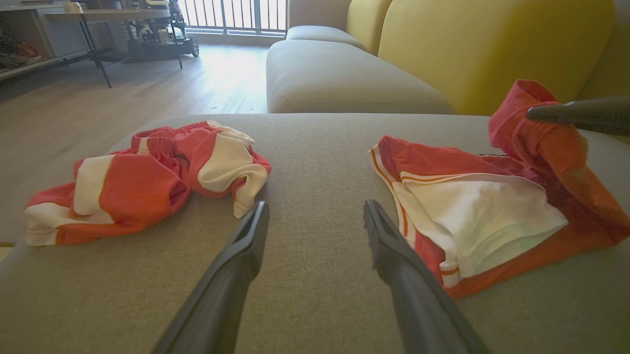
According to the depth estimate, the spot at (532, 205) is nine inches from the camera.
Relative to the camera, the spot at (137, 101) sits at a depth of fifty-nine inches.
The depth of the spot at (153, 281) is seven inches.
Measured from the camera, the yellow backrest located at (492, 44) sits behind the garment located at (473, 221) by eighteen inches.
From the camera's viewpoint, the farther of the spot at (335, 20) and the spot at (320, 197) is the spot at (335, 20).
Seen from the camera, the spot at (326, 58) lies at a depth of forty-one inches.
